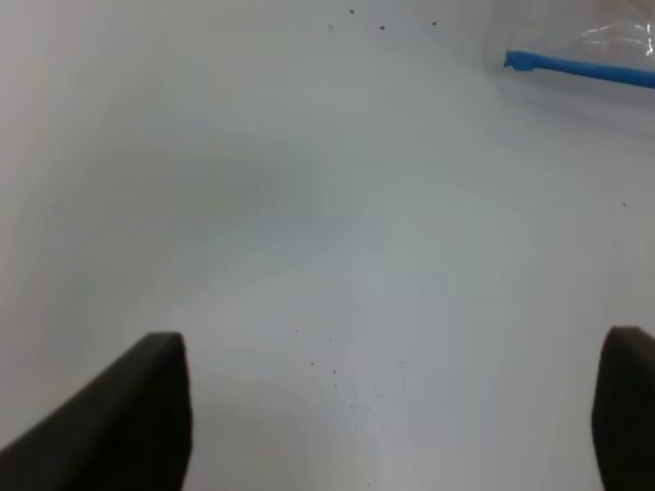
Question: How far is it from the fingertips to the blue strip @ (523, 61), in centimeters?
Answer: ~37.6cm.

